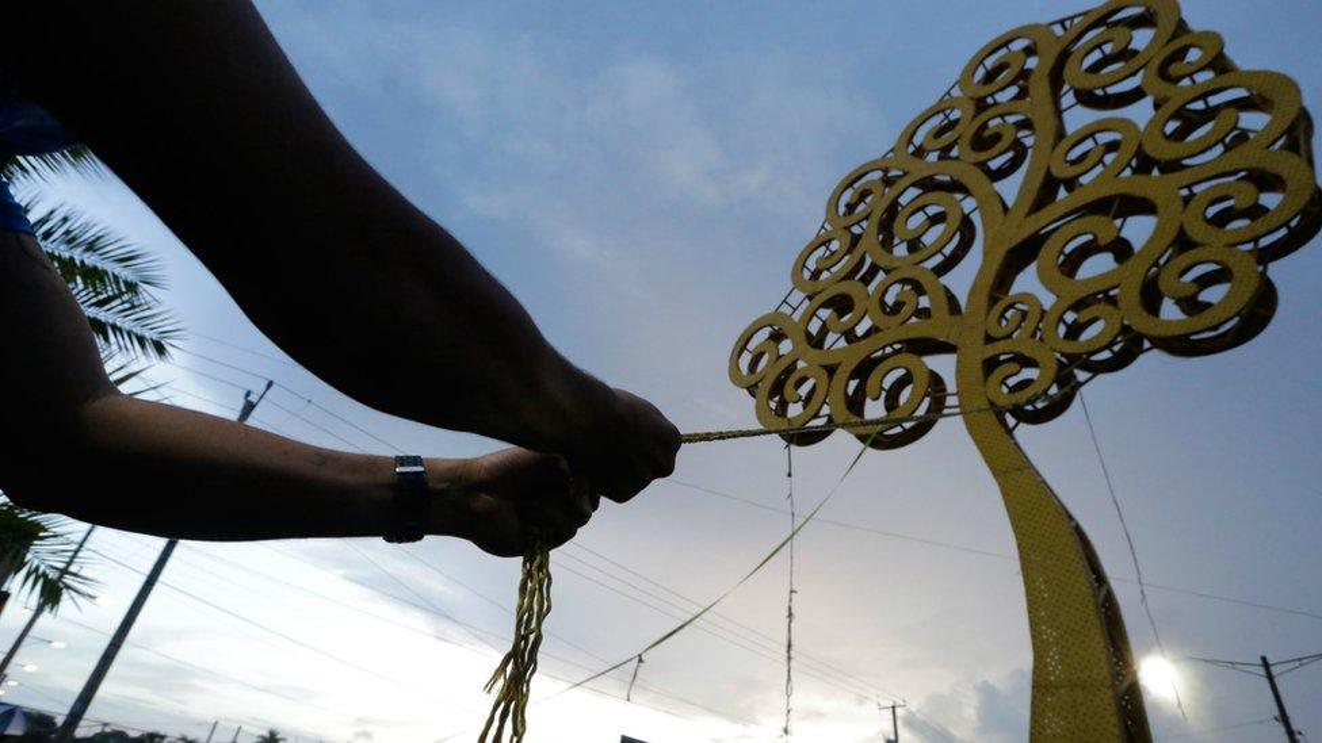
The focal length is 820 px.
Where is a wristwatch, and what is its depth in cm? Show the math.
Pixel: (408, 501)
Endpoints: (405, 542), (412, 456)
Apparent span = √((412 - 405)² + (542 - 456)²) = 86 px
Physical span ≈ 6.0 cm
Distance from the camera = focal length · physical span / apparent span = 820 · 6.0 / 86 = 57.2 cm
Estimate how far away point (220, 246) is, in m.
0.313
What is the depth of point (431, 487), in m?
0.581
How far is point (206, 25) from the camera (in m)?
0.303
